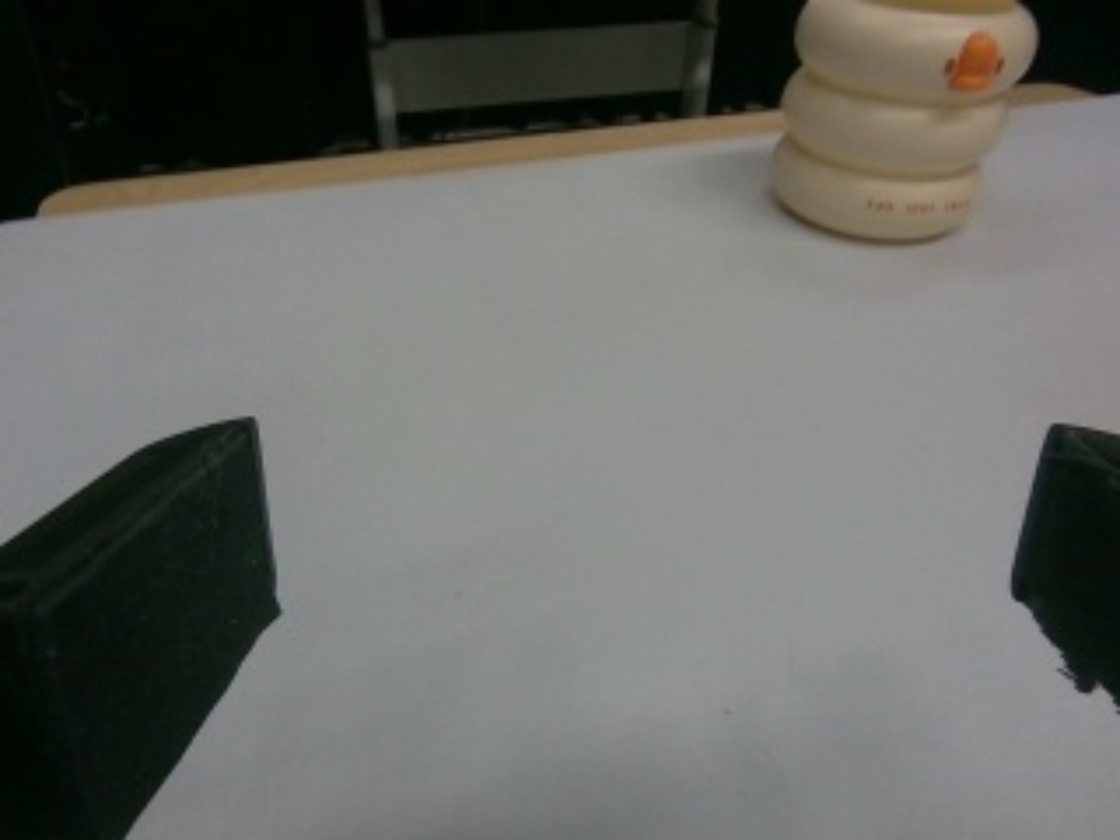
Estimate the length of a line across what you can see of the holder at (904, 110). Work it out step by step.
Physical size ≈ 9.4 cm
Edges: (785, 120), (1002, 120)
Size in pixels = 1002 - 785 = 217 px
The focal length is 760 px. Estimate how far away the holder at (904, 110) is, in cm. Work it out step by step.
Depth = focal length × physical size / size in pixels = 760 × 9.4 / 217 = 32.9 cm
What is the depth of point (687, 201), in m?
0.408
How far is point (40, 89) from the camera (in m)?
1.112
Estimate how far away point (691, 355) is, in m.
0.296
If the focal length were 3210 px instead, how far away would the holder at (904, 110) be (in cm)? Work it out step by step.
Depth = focal length × physical size / size in pixels = 3210 × 9.4 / 217 = 139.1 cm
